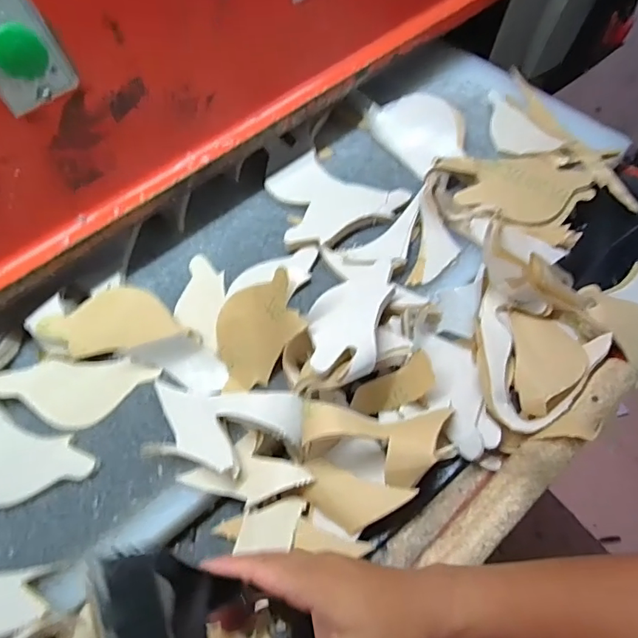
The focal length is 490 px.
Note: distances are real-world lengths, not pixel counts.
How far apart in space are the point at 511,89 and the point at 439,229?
0.277 meters

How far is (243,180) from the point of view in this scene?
25.99 inches

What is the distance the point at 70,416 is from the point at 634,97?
186.9 centimetres

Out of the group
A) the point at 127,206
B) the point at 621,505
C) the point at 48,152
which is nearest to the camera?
the point at 48,152

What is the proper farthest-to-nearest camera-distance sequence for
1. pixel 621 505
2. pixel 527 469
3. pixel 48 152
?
pixel 621 505, pixel 48 152, pixel 527 469

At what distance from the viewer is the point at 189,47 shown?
495 mm

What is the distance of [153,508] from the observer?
470mm

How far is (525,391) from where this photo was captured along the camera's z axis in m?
0.470

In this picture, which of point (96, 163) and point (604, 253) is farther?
point (604, 253)

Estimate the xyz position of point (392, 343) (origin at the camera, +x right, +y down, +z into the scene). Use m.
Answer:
(0.078, 0.026, 0.501)

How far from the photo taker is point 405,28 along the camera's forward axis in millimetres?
646

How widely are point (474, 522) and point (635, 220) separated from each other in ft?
1.415

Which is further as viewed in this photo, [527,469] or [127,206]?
[127,206]

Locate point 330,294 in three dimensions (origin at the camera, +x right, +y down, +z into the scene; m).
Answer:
(0.015, -0.027, 0.541)

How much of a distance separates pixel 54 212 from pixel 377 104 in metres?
0.437

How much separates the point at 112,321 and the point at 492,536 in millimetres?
445

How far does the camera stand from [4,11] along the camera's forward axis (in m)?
0.390

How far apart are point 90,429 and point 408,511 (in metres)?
0.334

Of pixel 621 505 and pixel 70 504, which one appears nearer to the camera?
pixel 70 504

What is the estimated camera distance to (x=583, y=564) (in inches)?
12.02

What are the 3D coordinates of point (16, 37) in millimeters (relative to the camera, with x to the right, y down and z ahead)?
(-232, -218, 394)

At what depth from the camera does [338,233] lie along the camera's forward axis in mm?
589

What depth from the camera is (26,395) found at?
0.535 m
